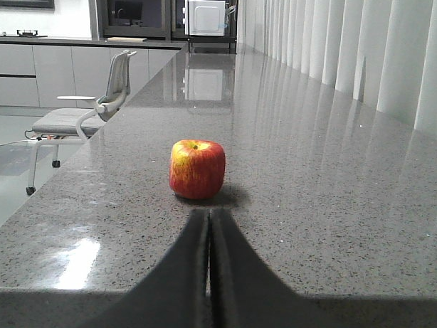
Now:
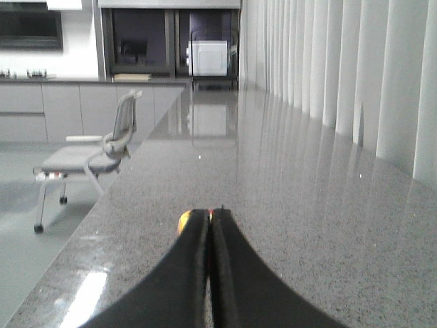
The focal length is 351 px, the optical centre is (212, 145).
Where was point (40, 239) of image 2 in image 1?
[33, 199]
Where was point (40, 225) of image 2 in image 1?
[32, 187]
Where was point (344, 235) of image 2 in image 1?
[344, 174]
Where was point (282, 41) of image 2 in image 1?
[283, 0]
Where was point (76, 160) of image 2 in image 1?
[68, 121]
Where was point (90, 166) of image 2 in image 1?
[82, 128]
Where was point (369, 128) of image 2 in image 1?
[370, 82]
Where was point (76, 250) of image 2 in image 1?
[62, 181]
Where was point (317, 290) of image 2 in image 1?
[316, 219]
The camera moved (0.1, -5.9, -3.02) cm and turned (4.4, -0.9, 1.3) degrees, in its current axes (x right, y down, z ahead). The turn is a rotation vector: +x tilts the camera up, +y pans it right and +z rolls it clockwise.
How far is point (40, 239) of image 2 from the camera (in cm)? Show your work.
Match in image 1: (33, 199)
Lens distortion: small
With the camera's turn undone = (33, 199) rotated by (-4.4, 0.9, -1.3) degrees = (39, 230)
Parallax in y = 230 - 239 = -9 px, too small to triangulate
Depth by eye: about 215.6 cm
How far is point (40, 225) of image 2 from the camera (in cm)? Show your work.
Match in image 1: (32, 187)
Lens distortion: small
With the camera's turn undone = (32, 187) rotated by (-4.4, 0.9, -1.3) degrees = (38, 218)
Parallax in y = 218 - 225 = -7 px, too small to triangulate
Depth by eye: about 223.2 cm
